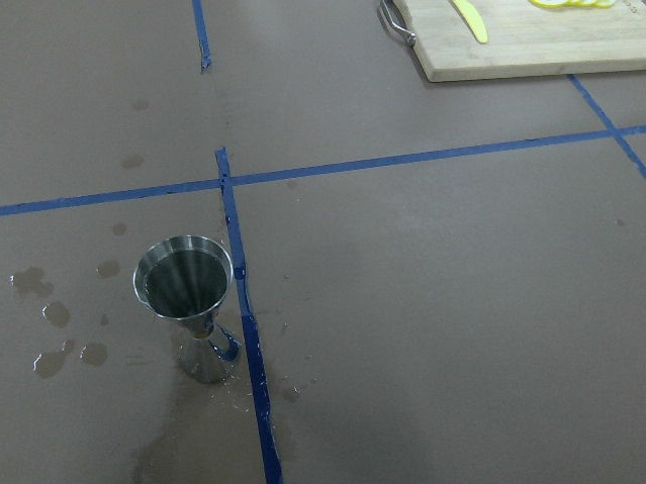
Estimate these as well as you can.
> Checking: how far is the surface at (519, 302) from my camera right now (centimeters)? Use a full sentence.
Measured from the camera, the surface at (519, 302) is 37 centimeters away.
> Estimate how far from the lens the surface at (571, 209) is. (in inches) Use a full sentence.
Seen from the camera, the surface at (571, 209) lies at a depth of 17 inches.
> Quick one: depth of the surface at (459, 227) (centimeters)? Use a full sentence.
The distance between the lens and the surface at (459, 227) is 41 centimeters.
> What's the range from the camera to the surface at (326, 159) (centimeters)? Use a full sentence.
The camera sees the surface at (326, 159) at a depth of 44 centimeters.
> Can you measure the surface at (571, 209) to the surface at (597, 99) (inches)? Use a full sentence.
The estimated distance from the surface at (597, 99) to the surface at (571, 209) is 7 inches.
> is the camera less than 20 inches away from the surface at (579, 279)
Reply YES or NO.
YES
